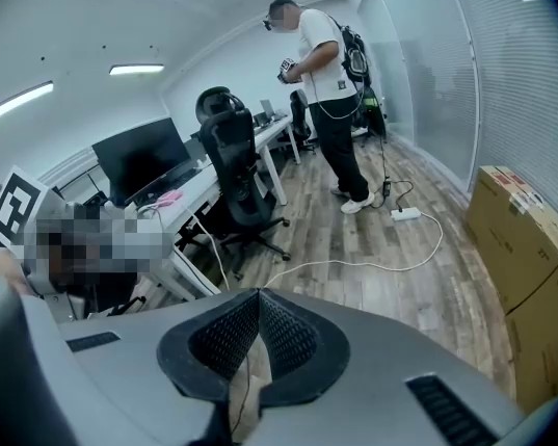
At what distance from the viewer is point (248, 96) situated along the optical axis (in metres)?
2.591

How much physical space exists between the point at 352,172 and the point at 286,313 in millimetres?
1259

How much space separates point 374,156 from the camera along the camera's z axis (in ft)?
6.285

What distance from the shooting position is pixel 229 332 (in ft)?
0.244

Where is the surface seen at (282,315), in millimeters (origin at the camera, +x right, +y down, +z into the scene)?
(3, 54, 84)

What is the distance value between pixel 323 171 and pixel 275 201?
1276mm

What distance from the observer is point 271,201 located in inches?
40.40

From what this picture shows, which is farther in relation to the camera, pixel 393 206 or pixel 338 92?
pixel 393 206

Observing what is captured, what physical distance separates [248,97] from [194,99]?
4.431 ft

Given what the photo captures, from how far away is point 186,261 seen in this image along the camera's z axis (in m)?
0.558

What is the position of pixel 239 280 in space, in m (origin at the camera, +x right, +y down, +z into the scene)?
(-0.291, 0.434, 1.122)

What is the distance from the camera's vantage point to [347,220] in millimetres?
1242

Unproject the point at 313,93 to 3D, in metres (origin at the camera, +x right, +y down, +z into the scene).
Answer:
(0.244, -0.842, 0.826)

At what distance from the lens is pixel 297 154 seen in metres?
2.394

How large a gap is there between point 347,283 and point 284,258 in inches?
18.02

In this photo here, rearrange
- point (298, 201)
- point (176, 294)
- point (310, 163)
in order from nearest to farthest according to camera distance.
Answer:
point (176, 294) < point (298, 201) < point (310, 163)

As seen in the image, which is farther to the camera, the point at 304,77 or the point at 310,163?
the point at 310,163

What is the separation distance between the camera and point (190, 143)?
3.786 ft

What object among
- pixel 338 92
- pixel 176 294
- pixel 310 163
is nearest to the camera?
pixel 338 92

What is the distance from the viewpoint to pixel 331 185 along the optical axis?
67.26 inches

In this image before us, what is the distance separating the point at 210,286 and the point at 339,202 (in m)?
1.287

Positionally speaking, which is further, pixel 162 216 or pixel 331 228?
pixel 331 228

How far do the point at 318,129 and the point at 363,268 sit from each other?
38.30 inches
